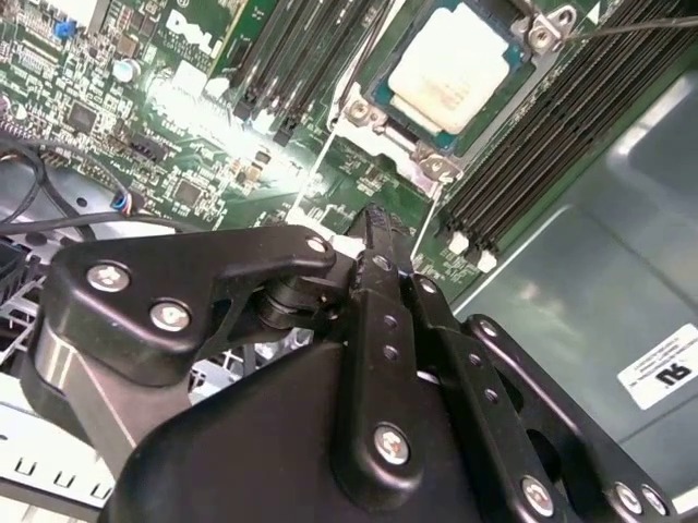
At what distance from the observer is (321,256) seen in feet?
0.373

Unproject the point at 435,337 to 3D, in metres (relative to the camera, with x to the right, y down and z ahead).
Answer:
(0.021, 0.018, 0.101)

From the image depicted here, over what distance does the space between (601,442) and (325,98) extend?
0.171 meters

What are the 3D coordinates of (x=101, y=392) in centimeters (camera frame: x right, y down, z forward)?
(-3.6, 2.0, 6.3)

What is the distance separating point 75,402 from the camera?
0.068 m

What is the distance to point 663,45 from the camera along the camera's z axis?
190mm

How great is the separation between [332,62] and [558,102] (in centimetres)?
10.8

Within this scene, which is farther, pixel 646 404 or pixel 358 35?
pixel 358 35

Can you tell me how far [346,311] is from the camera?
101mm

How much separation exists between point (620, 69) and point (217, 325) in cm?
20.9

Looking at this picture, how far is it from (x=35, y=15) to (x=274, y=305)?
7.07 inches

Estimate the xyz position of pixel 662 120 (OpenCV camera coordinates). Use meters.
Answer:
(0.148, -0.065, 0.201)

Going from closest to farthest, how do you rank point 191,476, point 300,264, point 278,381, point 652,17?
point 191,476 → point 278,381 → point 300,264 → point 652,17

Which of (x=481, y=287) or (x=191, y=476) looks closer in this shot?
(x=191, y=476)

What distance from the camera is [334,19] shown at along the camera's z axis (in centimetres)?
18.3

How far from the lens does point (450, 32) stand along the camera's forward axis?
181 mm

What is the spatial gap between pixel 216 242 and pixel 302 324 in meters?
0.031

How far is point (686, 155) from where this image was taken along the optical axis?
0.180 metres

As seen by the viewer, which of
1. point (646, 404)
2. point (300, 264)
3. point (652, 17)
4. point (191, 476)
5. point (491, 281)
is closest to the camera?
point (191, 476)

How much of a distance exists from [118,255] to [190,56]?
0.151 metres

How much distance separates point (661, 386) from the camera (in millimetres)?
142

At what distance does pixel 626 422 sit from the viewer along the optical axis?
14.5 cm

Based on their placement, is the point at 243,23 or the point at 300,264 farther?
the point at 243,23
